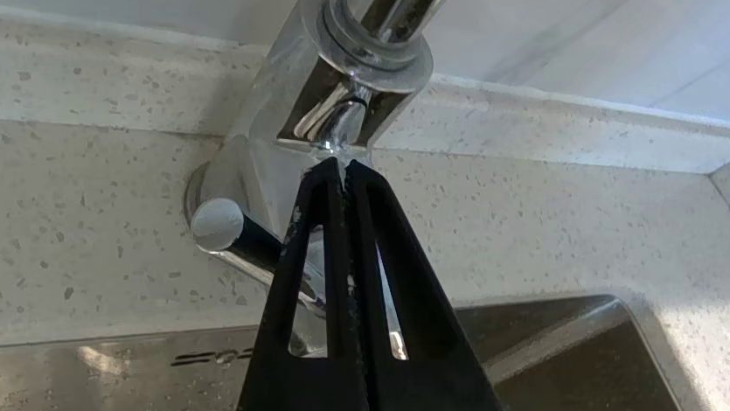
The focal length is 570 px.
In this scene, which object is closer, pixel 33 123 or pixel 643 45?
pixel 33 123

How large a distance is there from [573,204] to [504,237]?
0.09m

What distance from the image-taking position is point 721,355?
1.353ft

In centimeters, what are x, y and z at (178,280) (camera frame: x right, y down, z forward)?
(-7.3, 2.9, 21.7)

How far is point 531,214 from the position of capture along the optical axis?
386mm

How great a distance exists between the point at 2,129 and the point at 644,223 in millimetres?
427

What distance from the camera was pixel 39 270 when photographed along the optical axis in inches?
7.43

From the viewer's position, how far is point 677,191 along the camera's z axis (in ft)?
1.63

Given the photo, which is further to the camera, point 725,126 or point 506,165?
point 725,126

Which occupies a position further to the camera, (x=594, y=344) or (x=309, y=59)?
(x=594, y=344)

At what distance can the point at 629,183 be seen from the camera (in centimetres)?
47.1

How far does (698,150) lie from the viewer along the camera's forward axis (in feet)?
1.55

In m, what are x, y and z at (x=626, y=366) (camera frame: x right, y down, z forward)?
(0.163, 0.102, 0.381)

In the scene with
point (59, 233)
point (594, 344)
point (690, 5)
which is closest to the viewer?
point (59, 233)

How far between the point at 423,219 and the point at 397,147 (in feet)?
0.15

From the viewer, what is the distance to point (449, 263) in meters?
0.32

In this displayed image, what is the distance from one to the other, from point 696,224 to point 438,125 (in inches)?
10.83

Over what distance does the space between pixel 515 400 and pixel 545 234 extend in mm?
125

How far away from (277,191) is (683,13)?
268mm

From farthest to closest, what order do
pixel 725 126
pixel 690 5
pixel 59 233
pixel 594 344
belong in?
1. pixel 725 126
2. pixel 594 344
3. pixel 690 5
4. pixel 59 233

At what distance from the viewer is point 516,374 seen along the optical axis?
41.4 cm

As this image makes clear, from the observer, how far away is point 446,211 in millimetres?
341

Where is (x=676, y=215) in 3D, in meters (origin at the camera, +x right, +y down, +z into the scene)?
(0.242, 0.008, 0.480)
